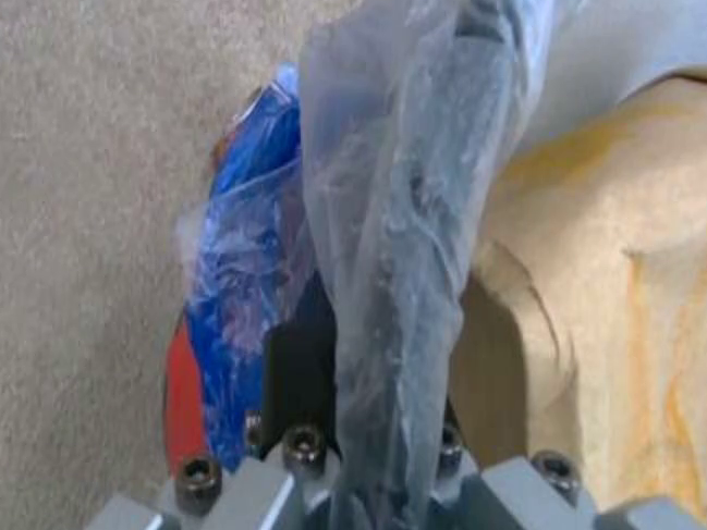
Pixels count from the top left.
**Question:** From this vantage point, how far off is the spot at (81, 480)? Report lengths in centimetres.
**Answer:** It's 33.1 centimetres away.

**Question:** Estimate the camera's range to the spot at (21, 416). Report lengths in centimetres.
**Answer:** Close to 31.0 centimetres.

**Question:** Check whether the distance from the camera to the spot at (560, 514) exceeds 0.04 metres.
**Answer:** yep

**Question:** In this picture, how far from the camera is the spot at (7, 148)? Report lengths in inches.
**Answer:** I'd estimate 12.6 inches.

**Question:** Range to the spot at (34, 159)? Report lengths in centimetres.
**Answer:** Estimated at 33.3 centimetres.

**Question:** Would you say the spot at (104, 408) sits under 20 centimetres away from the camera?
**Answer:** nope

